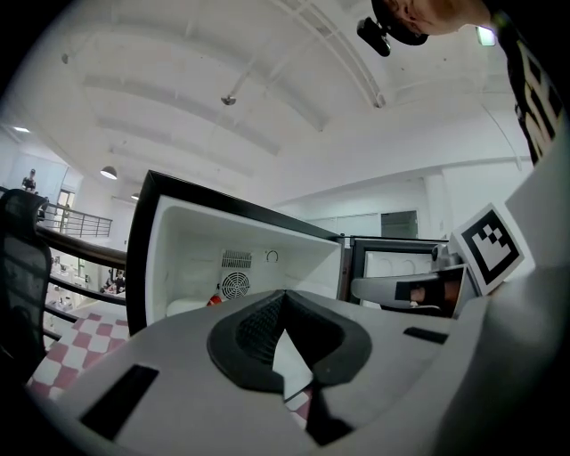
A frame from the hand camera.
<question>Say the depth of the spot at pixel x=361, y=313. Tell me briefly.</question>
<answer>0.064 m, roughly.</answer>
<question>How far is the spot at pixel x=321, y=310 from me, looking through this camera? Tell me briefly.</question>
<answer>Somewhere near 0.074 m.</answer>
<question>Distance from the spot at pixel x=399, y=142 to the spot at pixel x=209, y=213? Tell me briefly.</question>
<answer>Looks like 2.194 m.</answer>
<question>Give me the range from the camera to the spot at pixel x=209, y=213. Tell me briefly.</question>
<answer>Around 0.136 m.</answer>
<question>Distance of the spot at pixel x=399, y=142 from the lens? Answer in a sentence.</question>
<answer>The spot at pixel x=399, y=142 sits about 1.244 m away.</answer>
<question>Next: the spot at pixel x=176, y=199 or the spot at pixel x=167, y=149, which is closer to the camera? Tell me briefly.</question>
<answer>The spot at pixel x=176, y=199, by the look of it.</answer>
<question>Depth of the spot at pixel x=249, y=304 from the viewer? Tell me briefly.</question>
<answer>0.080 m.</answer>
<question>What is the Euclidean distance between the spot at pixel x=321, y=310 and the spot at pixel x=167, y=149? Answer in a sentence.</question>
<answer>It comes to 3.446 m.</answer>
